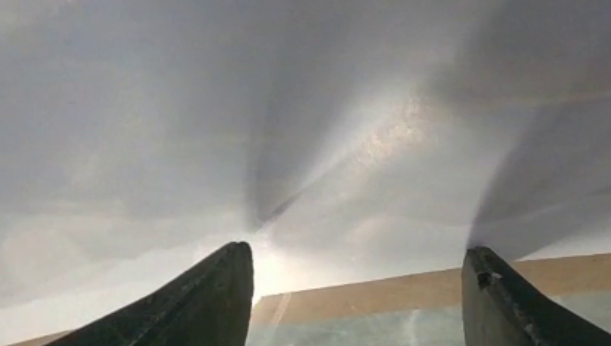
depth margin the surface at (249, 169) over the surface at (592, 49) (cm) = 3.8
viewer distance to the surface at (340, 345) (cm) = 18.4
farthest of the surface at (89, 304) and the surface at (180, 109) = surface at (89, 304)
straight-line distance the surface at (388, 103) to the surface at (249, 169) (cm) = 3.7
range to the surface at (388, 103) (cm) = 12.6
depth to the surface at (400, 135) (cm) = 13.0
